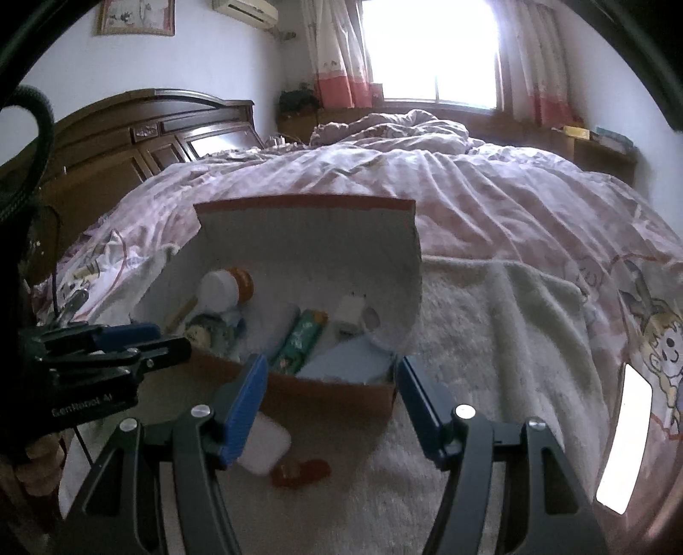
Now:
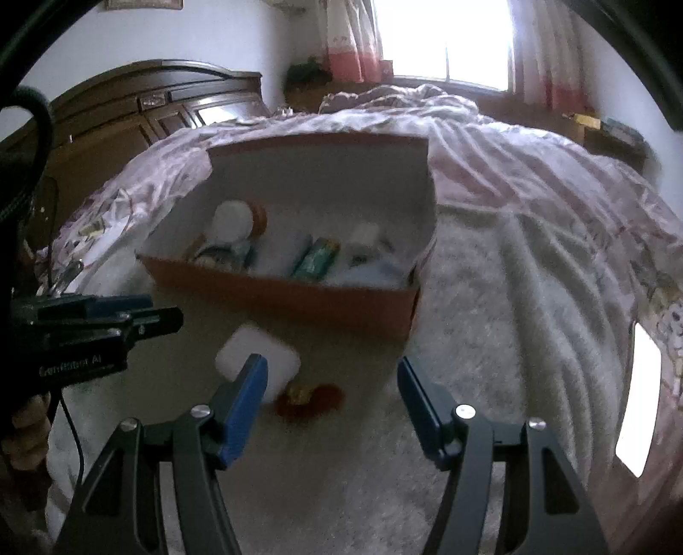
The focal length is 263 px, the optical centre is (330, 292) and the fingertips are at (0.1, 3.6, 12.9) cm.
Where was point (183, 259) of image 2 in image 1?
[176, 322]
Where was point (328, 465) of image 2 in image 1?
[319, 525]
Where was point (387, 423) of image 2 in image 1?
[370, 492]
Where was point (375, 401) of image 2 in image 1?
[360, 473]
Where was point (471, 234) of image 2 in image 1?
[459, 294]
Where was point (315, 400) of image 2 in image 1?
[305, 473]
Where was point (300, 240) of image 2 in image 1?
[288, 309]
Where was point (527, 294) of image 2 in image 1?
[513, 359]
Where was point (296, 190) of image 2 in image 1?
[283, 250]
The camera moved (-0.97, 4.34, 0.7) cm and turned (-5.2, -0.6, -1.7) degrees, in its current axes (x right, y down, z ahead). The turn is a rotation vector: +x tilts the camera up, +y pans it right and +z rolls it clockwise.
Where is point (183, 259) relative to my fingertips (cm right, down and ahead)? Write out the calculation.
In image 1: (176, 322)
Lens distortion: too large to triangulate
Depth by eye ≈ 26.6 cm
Right of the camera ≈ -16.9 cm
Down from the camera ≈ -3.8 cm
From the fingertips = (right, down, depth) - fingertips = (-16.9, -3.8, 26.6) - (0.1, 3.6, 12.9) = (-17.0, -7.4, 13.7) cm
If I closed now, would that point be between the fingertips? no
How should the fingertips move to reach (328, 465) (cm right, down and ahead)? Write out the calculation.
In image 1: (319, 525)
Lens distortion: too large to triangulate
Depth by eye ≈ 13.1 cm
Right of the camera ≈ -0.1 cm
Down from the camera ≈ 10.3 cm
From the fingertips = (right, down, depth) - fingertips = (-0.1, 10.3, 13.1) - (0.1, 3.6, 12.9) = (-0.2, 6.7, 0.2) cm
If I closed now, would that point be between the fingertips? no
